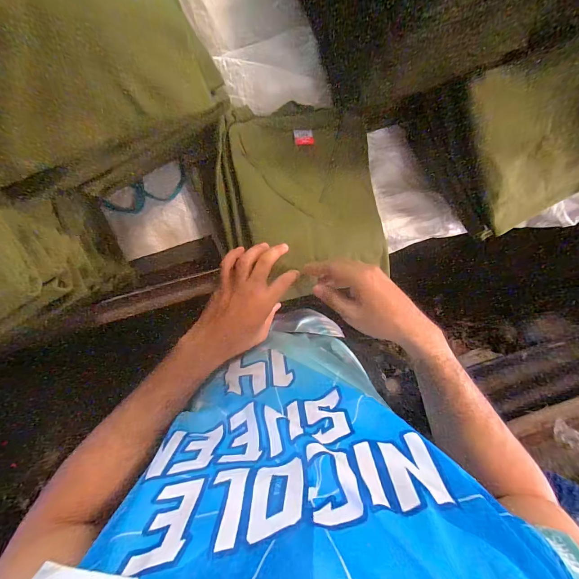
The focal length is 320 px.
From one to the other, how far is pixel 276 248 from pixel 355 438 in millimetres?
261

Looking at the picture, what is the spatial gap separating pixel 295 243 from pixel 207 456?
1.003 ft

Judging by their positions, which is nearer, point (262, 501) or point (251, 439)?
point (262, 501)

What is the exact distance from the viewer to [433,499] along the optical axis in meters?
0.20

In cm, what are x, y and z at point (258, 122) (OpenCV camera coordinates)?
(-4.8, -25.5, 48.5)

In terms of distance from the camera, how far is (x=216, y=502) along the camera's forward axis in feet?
0.76

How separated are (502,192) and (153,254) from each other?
1.852ft

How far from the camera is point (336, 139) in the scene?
512 millimetres

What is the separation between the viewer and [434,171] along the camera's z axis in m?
0.54

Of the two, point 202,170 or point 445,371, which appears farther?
point 202,170

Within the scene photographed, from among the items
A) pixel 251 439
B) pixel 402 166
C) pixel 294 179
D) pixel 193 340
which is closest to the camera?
pixel 251 439

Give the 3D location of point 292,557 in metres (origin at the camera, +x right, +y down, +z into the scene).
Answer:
(0.002, 0.155, 0.184)

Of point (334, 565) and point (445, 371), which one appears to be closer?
point (334, 565)

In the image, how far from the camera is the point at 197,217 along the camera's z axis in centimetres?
53.5

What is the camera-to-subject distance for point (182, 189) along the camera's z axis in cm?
53.5

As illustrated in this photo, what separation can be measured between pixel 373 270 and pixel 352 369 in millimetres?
166

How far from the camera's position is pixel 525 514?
30.5cm

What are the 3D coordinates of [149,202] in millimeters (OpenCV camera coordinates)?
(-233, -143, 524)

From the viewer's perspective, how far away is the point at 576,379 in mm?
728

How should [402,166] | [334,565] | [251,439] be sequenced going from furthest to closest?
[402,166] → [251,439] → [334,565]

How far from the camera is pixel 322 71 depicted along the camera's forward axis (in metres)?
0.54

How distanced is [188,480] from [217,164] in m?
0.40

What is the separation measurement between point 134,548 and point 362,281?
1.033 ft
